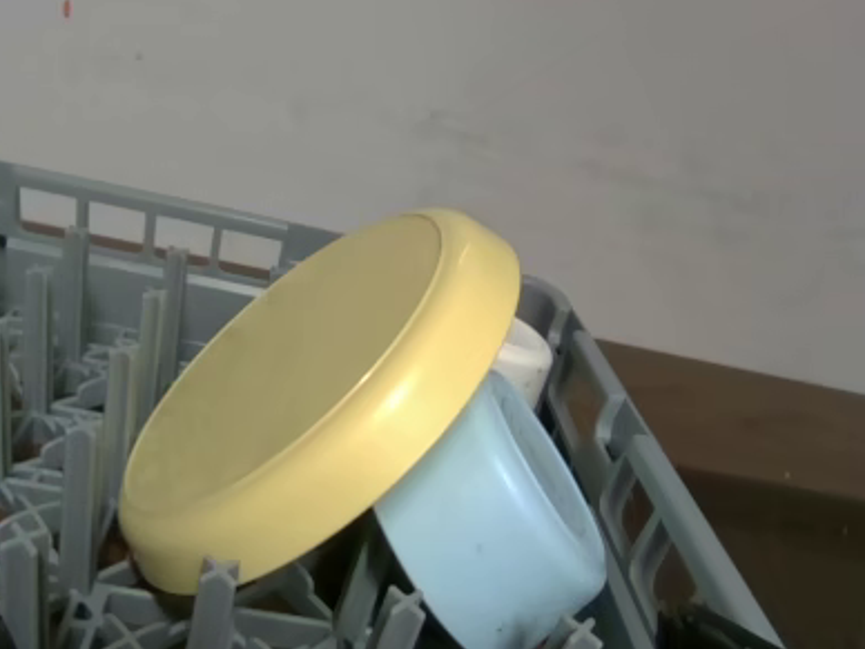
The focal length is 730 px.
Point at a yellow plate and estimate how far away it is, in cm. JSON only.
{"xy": [319, 393], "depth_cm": 22.1}
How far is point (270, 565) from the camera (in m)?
0.208
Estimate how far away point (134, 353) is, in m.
0.287
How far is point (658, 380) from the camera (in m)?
0.594
